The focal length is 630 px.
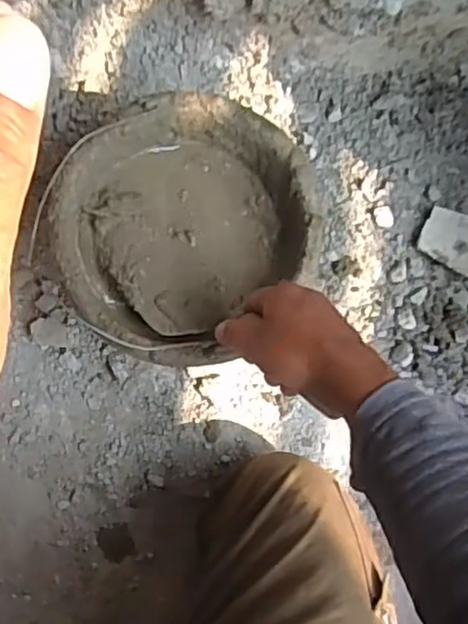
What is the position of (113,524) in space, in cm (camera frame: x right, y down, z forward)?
(-13.9, 24.8, 69.7)

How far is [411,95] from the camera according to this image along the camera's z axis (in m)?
0.873

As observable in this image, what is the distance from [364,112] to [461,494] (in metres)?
0.588

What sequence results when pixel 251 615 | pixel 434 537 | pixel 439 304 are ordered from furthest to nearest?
pixel 439 304 > pixel 251 615 > pixel 434 537

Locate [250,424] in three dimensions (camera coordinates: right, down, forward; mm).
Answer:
(18, 137, 756)

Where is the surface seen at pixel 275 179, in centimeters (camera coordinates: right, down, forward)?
(3.4, -11.9, 65.9)

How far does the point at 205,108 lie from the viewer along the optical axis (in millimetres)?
630

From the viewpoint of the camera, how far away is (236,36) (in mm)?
790

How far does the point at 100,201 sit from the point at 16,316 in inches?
7.21

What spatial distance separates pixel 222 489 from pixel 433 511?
296mm

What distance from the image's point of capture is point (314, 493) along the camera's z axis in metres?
0.620

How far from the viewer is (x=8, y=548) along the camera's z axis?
65.2 cm

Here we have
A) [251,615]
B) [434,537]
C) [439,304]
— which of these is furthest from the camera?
[439,304]

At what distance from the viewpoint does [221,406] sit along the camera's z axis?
746 millimetres

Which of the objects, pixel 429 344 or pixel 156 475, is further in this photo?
pixel 429 344

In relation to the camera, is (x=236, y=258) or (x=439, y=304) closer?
(x=236, y=258)

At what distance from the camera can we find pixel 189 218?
26.02 inches

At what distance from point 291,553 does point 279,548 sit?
1.3 cm

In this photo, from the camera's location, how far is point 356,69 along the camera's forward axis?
2.830ft

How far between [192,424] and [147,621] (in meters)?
0.238

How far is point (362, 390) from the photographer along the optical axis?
447 millimetres

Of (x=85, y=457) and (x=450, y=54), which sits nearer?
(x=85, y=457)

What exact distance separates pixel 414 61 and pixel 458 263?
0.241 m
